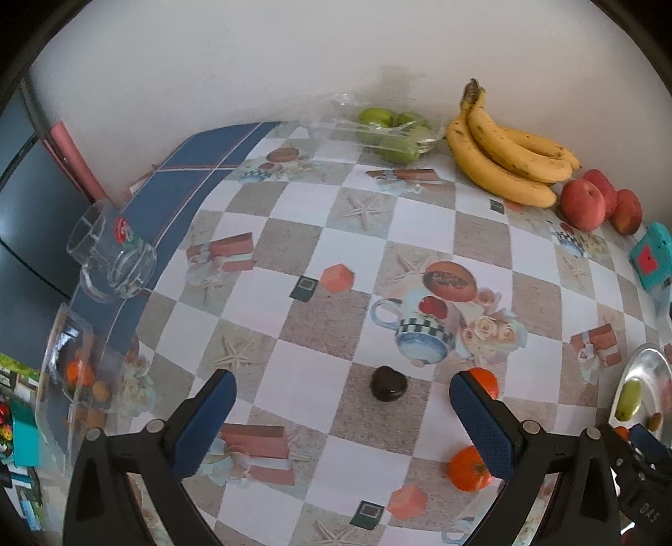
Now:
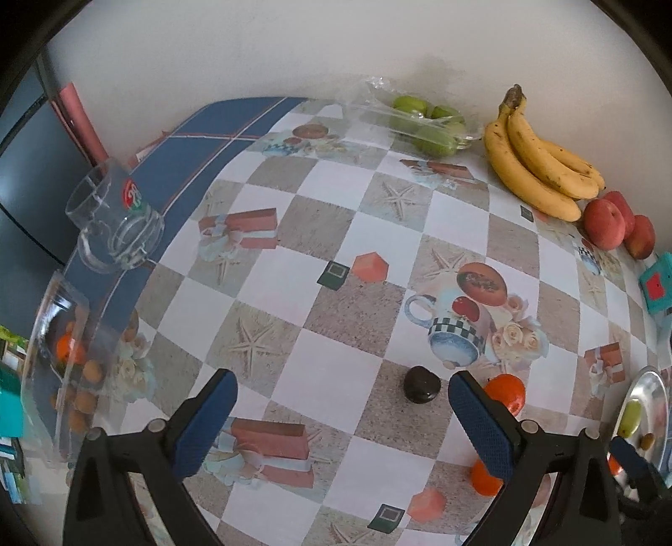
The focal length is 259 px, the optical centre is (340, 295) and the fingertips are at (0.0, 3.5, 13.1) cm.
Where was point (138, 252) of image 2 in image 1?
[135, 282]
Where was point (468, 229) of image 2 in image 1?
[433, 230]
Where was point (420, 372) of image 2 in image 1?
[385, 372]
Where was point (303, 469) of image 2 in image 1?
[284, 467]
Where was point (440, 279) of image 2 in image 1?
[406, 282]
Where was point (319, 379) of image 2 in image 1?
[295, 384]
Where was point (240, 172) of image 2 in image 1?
[220, 201]
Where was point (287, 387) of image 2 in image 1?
[267, 394]
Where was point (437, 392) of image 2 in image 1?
[404, 389]
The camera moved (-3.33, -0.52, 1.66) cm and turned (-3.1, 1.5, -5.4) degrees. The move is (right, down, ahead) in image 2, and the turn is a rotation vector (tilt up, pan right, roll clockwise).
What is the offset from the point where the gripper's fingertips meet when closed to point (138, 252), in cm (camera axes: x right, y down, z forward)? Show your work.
Same point in image 1: (135, 282)
Lens distortion: too large to triangulate
Depth by eye ≈ 23.1 cm
Right of the camera ≈ -23.6 cm
Down from the camera ≈ -5.0 cm
From the fingertips = (right, down, depth) − fingertips = (-23.6, -5.0, 23.1) − (0.0, 3.5, 13.1) = (-23.6, -8.5, 10.0) cm
If I closed now, would that point be between the fingertips? no
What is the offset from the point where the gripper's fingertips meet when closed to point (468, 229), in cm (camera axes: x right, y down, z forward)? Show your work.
Same point in image 1: (433, 230)
Lens distortion: too large to triangulate
Depth by eye ≈ 23.5 cm
Right of the camera ≈ 13.0 cm
Down from the camera ≈ -6.7 cm
From the fingertips = (right, down, depth) − fingertips = (13.0, -6.7, 23.5) − (0.0, 3.5, 13.1) = (13.0, -10.2, 10.4) cm
If I closed now, would that point be between the fingertips? no
